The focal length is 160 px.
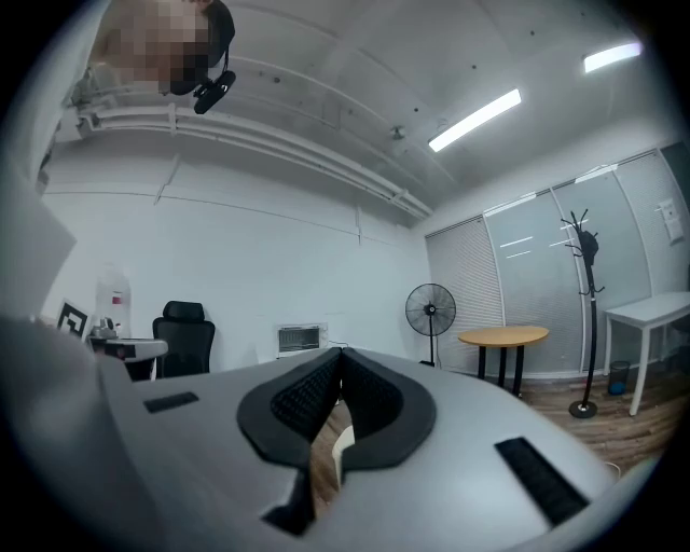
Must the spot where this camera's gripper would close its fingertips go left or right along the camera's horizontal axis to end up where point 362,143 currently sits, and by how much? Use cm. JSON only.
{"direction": "right", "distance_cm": 25.2}

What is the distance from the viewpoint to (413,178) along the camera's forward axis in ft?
8.048

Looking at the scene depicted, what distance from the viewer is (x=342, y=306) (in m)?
1.930

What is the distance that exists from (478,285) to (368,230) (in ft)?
6.075

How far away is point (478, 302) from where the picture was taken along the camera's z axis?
6.425ft

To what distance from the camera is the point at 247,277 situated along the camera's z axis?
4.697ft

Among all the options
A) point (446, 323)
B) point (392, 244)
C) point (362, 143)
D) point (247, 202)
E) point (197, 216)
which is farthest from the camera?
point (392, 244)

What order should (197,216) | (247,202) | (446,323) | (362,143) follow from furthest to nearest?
(446,323)
(362,143)
(247,202)
(197,216)

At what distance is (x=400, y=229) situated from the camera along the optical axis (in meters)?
2.924

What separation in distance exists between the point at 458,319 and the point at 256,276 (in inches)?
110.62

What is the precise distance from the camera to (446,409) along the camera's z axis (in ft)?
0.149

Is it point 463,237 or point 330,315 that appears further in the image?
point 463,237

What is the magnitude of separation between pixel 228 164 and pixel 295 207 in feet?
3.308

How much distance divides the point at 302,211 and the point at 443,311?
2429 millimetres

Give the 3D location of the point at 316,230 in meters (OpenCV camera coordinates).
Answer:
(-0.347, -0.500, 1.957)

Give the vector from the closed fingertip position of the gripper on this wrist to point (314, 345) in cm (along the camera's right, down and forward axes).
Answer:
(-23.1, 53.5, 109.7)

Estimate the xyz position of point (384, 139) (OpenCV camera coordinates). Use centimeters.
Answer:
(66.0, -218.5, 224.7)

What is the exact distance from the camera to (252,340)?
1339 millimetres

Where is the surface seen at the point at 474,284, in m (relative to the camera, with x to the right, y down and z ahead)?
(1.920, 0.197, 2.030)

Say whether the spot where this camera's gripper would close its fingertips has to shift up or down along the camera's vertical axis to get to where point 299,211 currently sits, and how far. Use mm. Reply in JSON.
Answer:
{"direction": "up", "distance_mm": 770}

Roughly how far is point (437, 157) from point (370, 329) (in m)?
3.198

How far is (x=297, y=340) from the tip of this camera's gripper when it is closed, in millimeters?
1196

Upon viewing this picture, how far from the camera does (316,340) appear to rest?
122.3cm

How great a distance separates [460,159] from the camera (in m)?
2.155

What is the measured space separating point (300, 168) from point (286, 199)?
0.621m

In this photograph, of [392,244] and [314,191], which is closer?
[314,191]

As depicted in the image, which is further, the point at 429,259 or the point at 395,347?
the point at 429,259
